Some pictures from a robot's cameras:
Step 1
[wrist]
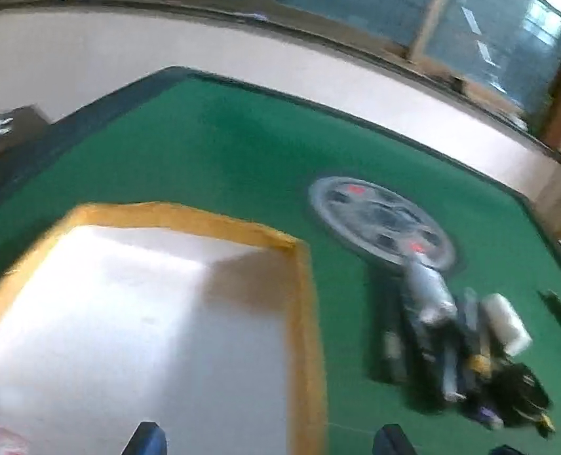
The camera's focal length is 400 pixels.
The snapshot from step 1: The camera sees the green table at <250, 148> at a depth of 55.8 centimeters.
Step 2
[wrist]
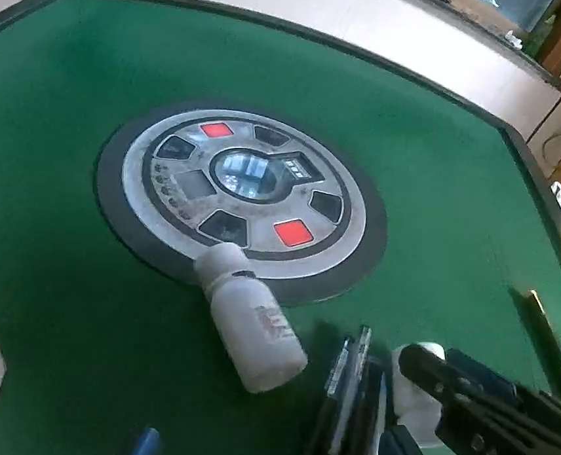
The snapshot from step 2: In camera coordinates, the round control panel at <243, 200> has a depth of 29.1 centimeters.
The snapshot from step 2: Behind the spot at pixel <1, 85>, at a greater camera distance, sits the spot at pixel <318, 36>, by 29.1 centimeters.
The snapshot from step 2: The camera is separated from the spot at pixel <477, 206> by 41.3 centimeters.
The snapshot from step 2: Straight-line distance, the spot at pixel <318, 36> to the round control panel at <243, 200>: 44.9 centimeters.
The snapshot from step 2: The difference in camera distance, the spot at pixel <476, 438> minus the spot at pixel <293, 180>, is -20.9 centimeters.
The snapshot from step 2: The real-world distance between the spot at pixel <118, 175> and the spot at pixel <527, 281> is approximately 38.8 centimeters.
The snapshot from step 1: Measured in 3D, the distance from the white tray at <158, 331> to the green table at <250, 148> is 35.9 centimeters.
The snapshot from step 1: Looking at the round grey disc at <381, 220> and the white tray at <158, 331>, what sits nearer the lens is the white tray.
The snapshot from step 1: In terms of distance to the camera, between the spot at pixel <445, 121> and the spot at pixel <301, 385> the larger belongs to the spot at pixel <445, 121>.
